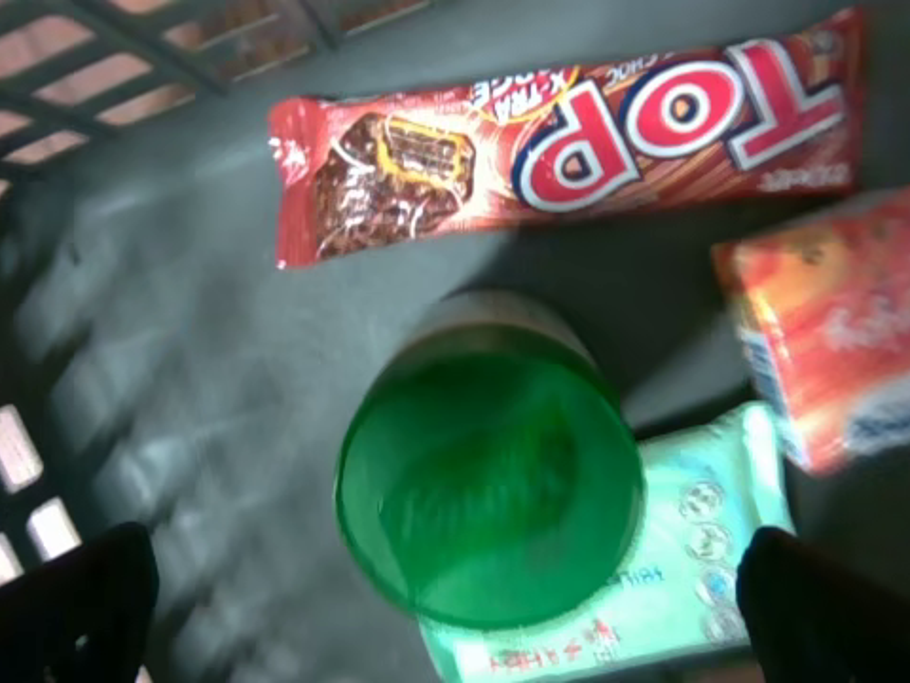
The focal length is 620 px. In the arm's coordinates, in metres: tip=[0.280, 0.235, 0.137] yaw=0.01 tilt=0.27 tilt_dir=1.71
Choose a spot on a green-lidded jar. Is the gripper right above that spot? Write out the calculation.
Green-lidded jar: at (486, 484)
Where the gripper would land: (443, 479)
Error right in the picture ≈ 0.009 m
Error up in the picture ≈ -0.002 m
Picture right, in the arm's axes = (cos(yaw), sin(yaw)) = (cos(0.01), sin(0.01)) = (1.000, 0.010)
Picture up, in the arm's axes = (-sin(yaw), cos(yaw)) = (-0.010, 1.000)
Move = error right · picture right + error up · picture up = 0.009 · (1.000, 0.010) + (-0.002) · (-0.010, 1.000) = (0.009, -0.002) m
Goal = tip + move = (0.280, 0.235) + (0.009, -0.002) = (0.289, 0.233) m
Distance to move = √(0.009² + (-0.002)²) = 0.009 m
Lined up (within 0.02 m)? 0.009 < 0.02, so yes
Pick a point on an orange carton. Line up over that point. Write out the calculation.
Orange carton: at (855, 323)
Where the gripper would land: (443, 479)
Error right in the picture ≈ 0.113 m
Error up in the picture ≈ 0.025 m
Picture right, in the arm's axes = (cos(yaw), sin(yaw)) = (cos(0.01), sin(0.01)) = (1.000, 0.010)
Picture up, in the arm's axes = (-sin(yaw), cos(yaw)) = (-0.010, 1.000)
Move = error right · picture right + error up · picture up = 0.113 · (1.000, 0.010) + 0.025 · (-0.010, 1.000) = (0.113, 0.026) m
Goal = tip + move = (0.280, 0.235) + (0.113, 0.026) = (0.393, 0.261) m
Distance to move = √(0.113² + 0.026²) = 0.116 m
Lined up before the move (within 0.02 m)? 0.116 ≥ 0.02, so no
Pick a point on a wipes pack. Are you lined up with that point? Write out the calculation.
Wipes pack: at (704, 513)
Where the gripper would land: (443, 479)
Error right in the picture ≈ 0.080 m
Error up in the picture ≈ -0.037 m
Picture right, in the arm's axes = (cos(yaw), sin(yaw)) = (cos(0.01), sin(0.01)) = (1.000, 0.010)
Picture up, in the arm's axes = (-sin(yaw), cos(yaw)) = (-0.010, 1.000)
Move = error right · picture right + error up · picture up = 0.080 · (1.000, 0.010) + (-0.037) · (-0.010, 1.000) = (0.080, -0.036) m
Goal = tip + move = (0.280, 0.235) + (0.080, -0.036) = (0.360, 0.199) m
Distance to move = √(0.080² + (-0.036)²) = 0.088 m
Lined up (within 0.02 m)? 0.088 ≥ 0.02, so no
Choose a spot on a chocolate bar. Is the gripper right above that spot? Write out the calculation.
Chocolate bar: at (571, 143)
Where the gripper would land: (443, 479)
Error right in the picture ≈ 0.034 m
Error up in the picture ≈ 0.075 m
Picture right, in the arm's axes = (cos(yaw), sin(yaw)) = (cos(0.01), sin(0.01)) = (1.000, 0.010)
Picture up, in the arm's axes = (-sin(yaw), cos(yaw)) = (-0.010, 1.000)
Move = error right · picture right + error up · picture up = 0.034 · (1.000, 0.010) + 0.075 · (-0.010, 1.000) = (0.033, 0.075) m
Goal = tip + move = (0.280, 0.235) + (0.033, 0.075) = (0.313, 0.310) m
Distance to move = √(0.033² + 0.075²) = 0.082 m
Lined up (within 0.02 m)? 0.082 ≥ 0.02, so no
